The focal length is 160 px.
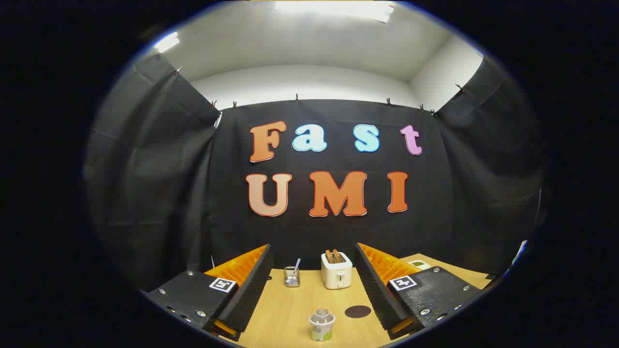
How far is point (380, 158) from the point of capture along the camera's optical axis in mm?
980

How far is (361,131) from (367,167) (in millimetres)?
302

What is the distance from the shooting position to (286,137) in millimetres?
997

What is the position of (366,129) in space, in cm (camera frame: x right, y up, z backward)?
(37.5, 40.7, -102.4)

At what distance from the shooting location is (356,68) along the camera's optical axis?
178.9 centimetres

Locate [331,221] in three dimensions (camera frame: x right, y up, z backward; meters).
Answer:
(0.100, -0.274, -0.881)

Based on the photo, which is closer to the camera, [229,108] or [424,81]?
[229,108]

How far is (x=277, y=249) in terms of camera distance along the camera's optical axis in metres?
0.83

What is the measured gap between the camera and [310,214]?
884mm

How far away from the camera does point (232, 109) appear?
3.471 ft

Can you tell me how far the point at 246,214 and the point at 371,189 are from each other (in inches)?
30.66

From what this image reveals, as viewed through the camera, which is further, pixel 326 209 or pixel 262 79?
pixel 262 79

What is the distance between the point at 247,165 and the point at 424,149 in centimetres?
133.4

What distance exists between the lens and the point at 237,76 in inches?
61.62

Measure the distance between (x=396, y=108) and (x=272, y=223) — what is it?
55.22 inches

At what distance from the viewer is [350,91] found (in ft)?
5.23
